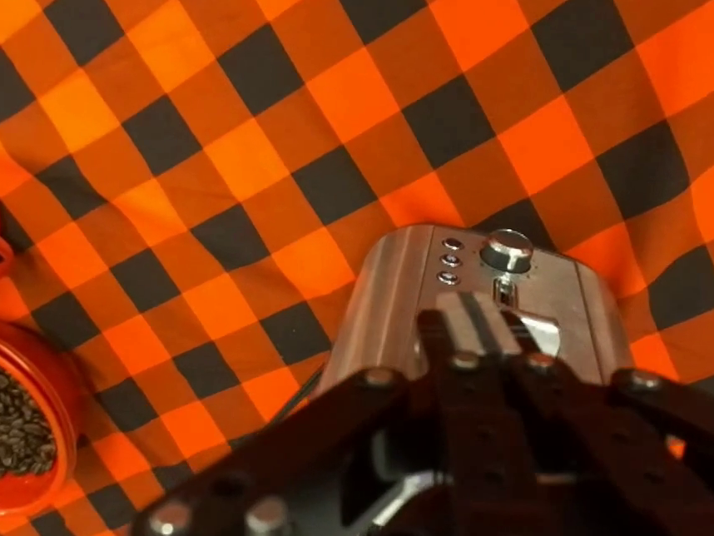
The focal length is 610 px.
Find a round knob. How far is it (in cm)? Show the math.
Position in the image: (507, 248)
Edge pixels: (485, 244), (530, 257)
Apparent size = √((530 - 485)² + (257 - 244)²) = 47 px
Physical size ≈ 2.5 cm
Depth = focal length · physical size / apparent size = 610 · 2.5 / 47 = 32.4 cm
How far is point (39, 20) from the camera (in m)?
0.393
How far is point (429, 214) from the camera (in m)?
0.386
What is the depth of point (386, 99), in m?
0.365
